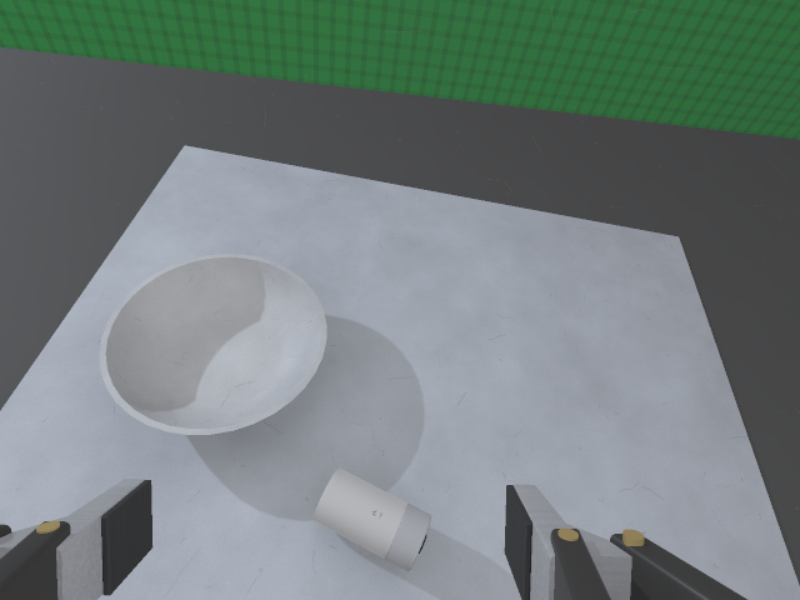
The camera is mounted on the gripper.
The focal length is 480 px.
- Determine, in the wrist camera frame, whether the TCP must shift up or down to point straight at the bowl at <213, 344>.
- The answer is up.
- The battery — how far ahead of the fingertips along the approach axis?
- That'd be 0.07 m.
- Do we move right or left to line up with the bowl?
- Going by the photo, left.
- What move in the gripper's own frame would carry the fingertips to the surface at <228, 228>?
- 0.10 m to the left, 0.10 m up and 0.21 m forward in the hand's frame.
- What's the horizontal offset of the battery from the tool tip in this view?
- Something like 0.01 m to the right.
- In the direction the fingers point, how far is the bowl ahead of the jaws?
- About 0.14 m, forward only.
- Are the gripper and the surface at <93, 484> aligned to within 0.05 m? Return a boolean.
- False
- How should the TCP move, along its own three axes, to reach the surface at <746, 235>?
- Should be 0.33 m to the right, 0.10 m up and 0.29 m forward.
